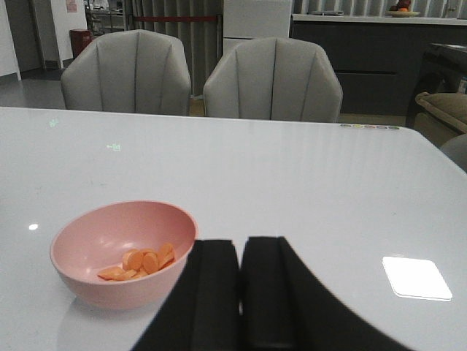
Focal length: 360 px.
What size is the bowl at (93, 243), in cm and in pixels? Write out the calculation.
Real span ≈ 13.1 cm
Edge pixels: (60, 276), (197, 232)
Span in the image = √((197 - 60)² + (276 - 232)²) = 144 px
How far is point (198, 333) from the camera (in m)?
0.075
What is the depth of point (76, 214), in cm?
48.6
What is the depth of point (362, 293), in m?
0.366
